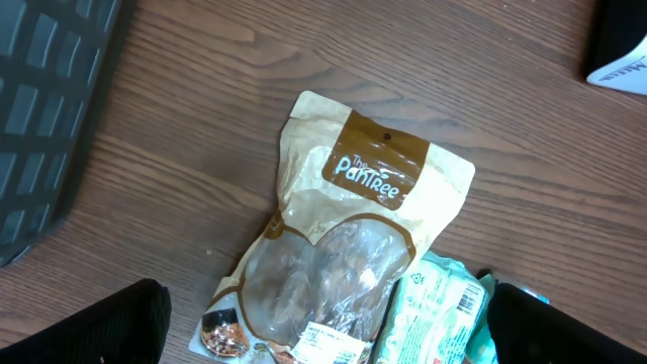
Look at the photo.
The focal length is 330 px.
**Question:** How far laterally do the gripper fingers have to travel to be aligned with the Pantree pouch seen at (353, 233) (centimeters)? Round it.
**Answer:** Close to 2 centimeters right.

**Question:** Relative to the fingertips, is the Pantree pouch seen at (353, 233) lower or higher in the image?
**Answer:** In the image, the Pantree pouch seen at (353, 233) appears higher than the fingertips.

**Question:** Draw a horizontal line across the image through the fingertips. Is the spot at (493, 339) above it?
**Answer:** No.

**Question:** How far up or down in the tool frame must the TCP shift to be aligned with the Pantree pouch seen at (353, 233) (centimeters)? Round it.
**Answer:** The gripper should go 7 centimeters down.

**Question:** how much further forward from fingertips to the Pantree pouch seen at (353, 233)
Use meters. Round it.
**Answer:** Looks like 0.13 meters.

